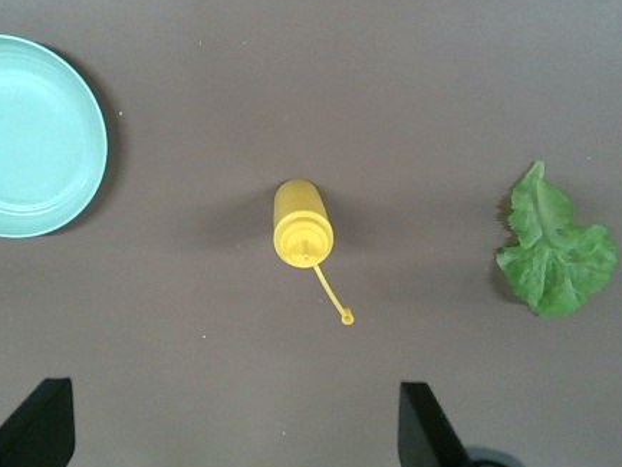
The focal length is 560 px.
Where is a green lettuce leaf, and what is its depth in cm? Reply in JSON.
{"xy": [553, 249], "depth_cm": 57.5}
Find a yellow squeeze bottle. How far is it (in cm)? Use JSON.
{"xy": [302, 223], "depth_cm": 43.4}
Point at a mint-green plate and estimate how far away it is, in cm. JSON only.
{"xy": [5, 137], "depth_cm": 55.5}
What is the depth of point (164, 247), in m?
0.589
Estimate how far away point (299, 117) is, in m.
0.557
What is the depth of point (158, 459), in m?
0.649
